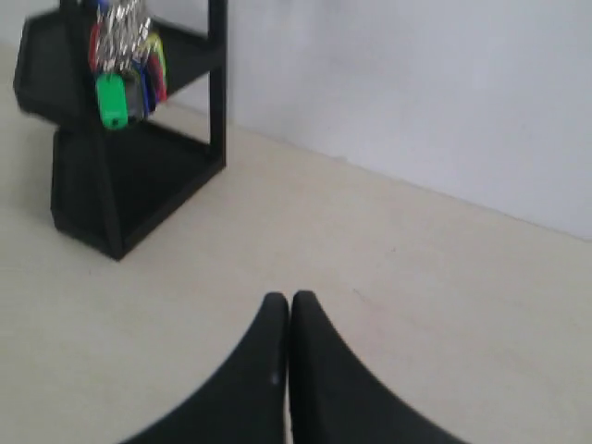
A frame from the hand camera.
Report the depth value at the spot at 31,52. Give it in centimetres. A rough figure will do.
52 centimetres.

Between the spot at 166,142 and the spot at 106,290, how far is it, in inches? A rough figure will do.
11 inches.

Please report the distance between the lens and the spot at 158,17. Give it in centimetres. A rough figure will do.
73 centimetres.

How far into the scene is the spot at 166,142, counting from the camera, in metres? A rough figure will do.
0.70 metres.

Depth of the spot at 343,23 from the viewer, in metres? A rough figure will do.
0.61 metres.

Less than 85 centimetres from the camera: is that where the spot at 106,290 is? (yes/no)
Yes.

